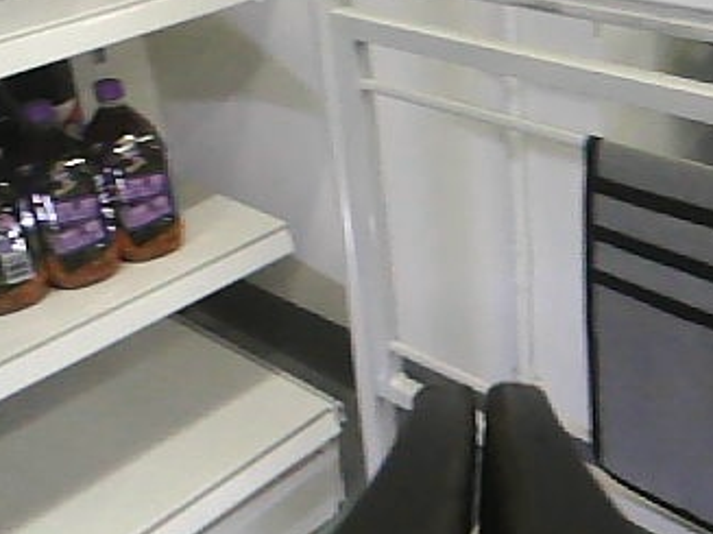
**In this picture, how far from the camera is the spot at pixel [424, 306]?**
125.2 cm

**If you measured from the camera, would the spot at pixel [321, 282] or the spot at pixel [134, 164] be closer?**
the spot at pixel [134, 164]

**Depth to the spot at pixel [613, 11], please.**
67.0 cm

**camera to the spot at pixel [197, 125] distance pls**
152.4 cm

